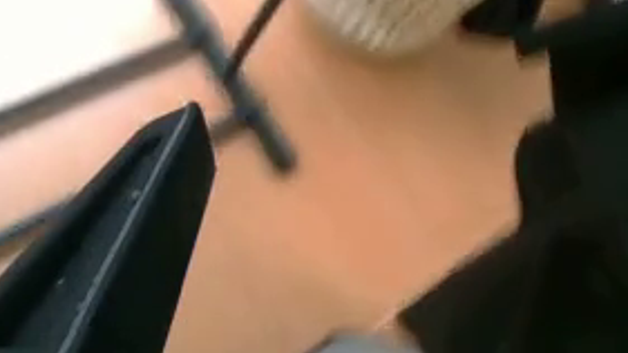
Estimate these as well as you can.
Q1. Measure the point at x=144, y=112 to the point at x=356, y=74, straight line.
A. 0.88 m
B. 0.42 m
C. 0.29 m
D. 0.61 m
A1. B

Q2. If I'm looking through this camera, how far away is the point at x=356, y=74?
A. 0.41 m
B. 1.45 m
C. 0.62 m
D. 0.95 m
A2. B

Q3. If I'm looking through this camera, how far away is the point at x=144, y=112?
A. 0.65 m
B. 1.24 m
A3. B

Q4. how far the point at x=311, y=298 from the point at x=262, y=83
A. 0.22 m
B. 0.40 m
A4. B

